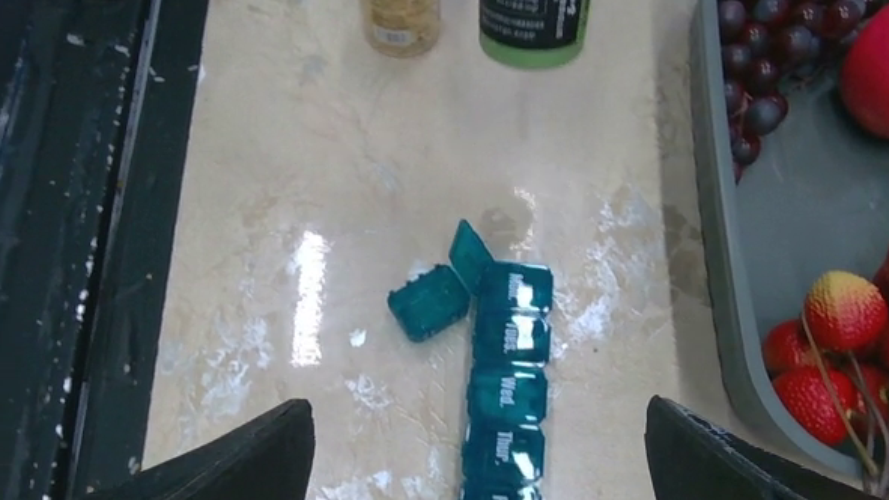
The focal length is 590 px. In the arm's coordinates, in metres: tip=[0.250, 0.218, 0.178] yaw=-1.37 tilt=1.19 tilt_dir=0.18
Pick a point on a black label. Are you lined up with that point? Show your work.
Black label: pixel (530, 8)
Going straight down, the gripper lands at: (459, 469)
Offset right in the image ≈ 0.025 m
Offset up in the image ≈ 0.189 m
Image right, in the arm's axes = (cos(yaw), sin(yaw)) = (cos(-1.37), sin(-1.37)) = (0.199, -0.980)
Image up, in the arm's axes = (-sin(yaw), cos(yaw)) = (0.980, 0.199)
Move = offset right × image right + offset up × image up = 0.025 × (0.199, -0.980) + 0.189 × (0.980, 0.199) = (0.190, 0.013) m
New position = tip + move = (0.250, 0.218) + (0.190, 0.013) = (0.440, 0.231) m
Length of the move = √(0.190² + 0.013²) = 0.190 m
Lined up (within 0.02 m)? 0.190 ≥ 0.02, so no
